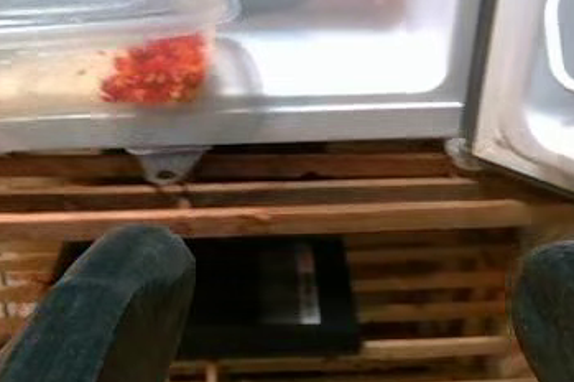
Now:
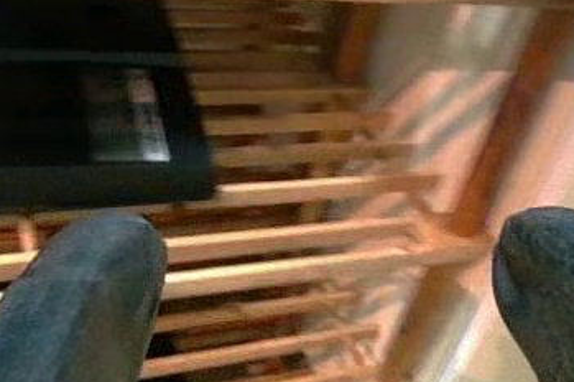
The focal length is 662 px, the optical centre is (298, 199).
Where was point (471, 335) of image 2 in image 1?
out of view
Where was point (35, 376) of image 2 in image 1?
on the gripper
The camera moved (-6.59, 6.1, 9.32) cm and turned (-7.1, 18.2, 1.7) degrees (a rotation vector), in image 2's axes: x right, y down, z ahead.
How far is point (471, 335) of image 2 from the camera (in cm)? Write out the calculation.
Same point in image 1: out of view, so can't triangulate
Depth by eye ~ 55.0 cm
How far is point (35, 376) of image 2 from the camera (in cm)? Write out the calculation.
Same point in image 1: it moves with the camera, so can't triangulate
Depth by eye ~ 6.1 cm
